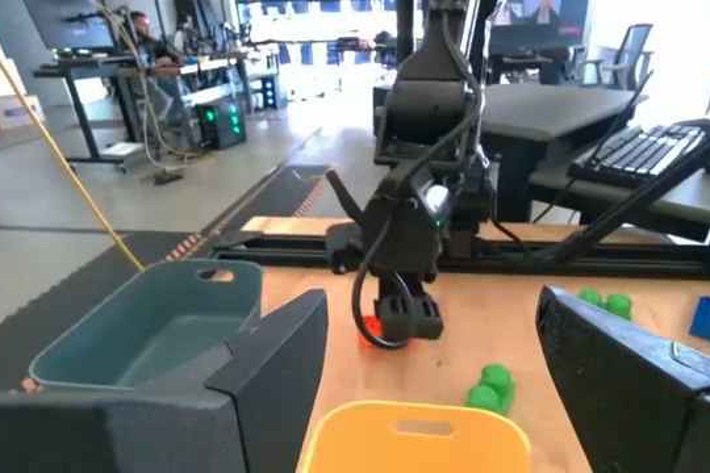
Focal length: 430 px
Along the approach direction, how far is the yellow bin near (376, 438) past the fingertips in millimetres?
154 millimetres.

Can you tell me the distance from the gripper's fingers to the green block near (493, 392) in millimetres?
308 millimetres.

Lining up with the yellow bin near (376, 438) — what's the left/right and up/down move for the gripper in millimetres?
21 millimetres to the left, 194 millimetres down.

